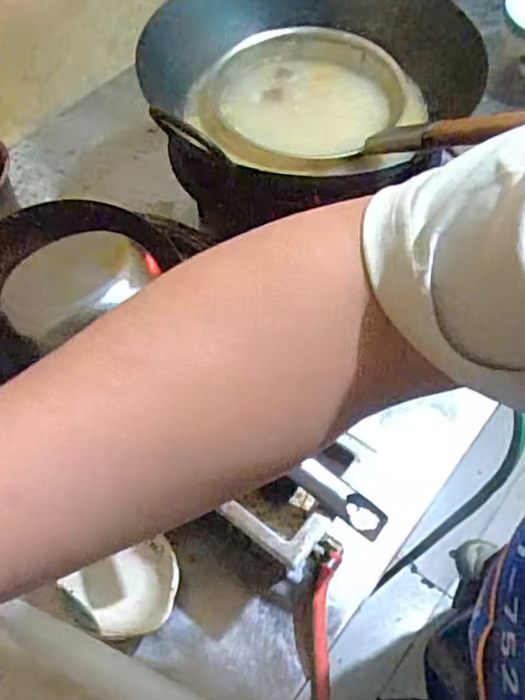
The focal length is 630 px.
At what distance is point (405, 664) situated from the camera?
1.270 metres

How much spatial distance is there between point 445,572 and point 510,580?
3.545 ft

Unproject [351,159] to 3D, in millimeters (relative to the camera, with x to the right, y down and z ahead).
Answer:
(98, -209, 721)

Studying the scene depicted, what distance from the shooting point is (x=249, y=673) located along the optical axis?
57.1 centimetres

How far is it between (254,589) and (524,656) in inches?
12.76

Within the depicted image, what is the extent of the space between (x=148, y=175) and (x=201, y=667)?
0.659 meters

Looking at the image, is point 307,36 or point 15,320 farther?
point 307,36

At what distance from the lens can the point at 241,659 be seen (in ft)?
1.885

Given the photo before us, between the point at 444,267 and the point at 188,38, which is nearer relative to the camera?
the point at 444,267

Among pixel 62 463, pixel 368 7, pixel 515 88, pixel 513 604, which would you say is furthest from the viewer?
pixel 515 88

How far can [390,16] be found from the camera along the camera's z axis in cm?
86.7

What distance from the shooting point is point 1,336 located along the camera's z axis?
573 mm

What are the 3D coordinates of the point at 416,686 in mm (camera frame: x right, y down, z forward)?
(303, 667, 1238)

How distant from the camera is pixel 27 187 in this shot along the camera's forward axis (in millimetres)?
902

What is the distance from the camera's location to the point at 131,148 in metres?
0.969

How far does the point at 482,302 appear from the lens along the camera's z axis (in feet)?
0.768

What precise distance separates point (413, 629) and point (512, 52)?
1.074 m

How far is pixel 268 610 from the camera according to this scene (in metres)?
0.595

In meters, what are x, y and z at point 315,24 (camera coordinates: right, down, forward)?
(0.067, -0.417, 0.844)

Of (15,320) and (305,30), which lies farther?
(305,30)

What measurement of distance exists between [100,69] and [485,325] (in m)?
0.959

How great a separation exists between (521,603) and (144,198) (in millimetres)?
715

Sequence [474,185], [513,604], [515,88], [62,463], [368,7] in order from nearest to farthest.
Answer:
[62,463], [474,185], [513,604], [368,7], [515,88]
